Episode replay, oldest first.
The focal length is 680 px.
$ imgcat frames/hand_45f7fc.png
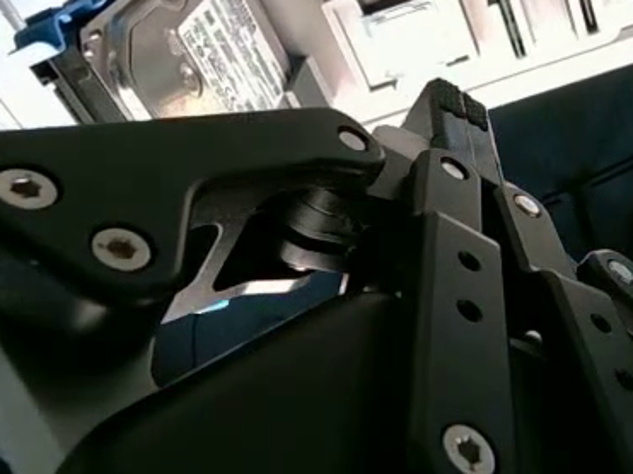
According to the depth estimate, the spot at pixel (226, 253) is 104 mm from the camera.
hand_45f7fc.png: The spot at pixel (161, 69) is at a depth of 245 mm.
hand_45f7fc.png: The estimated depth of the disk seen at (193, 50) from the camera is 266 mm.
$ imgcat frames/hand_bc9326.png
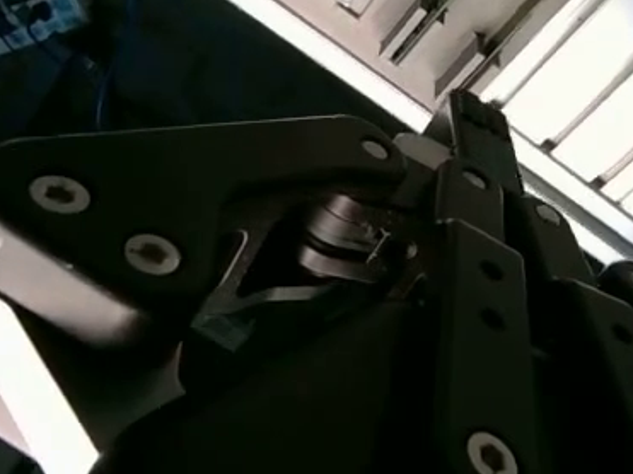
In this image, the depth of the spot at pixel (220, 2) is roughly 1188 mm.
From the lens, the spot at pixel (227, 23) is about 1207 mm away.
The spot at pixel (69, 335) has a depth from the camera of 80 mm.
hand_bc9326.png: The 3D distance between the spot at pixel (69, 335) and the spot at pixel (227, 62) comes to 1228 mm.
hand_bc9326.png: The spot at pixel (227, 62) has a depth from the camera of 1254 mm.
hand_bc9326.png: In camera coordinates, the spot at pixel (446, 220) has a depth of 106 mm.
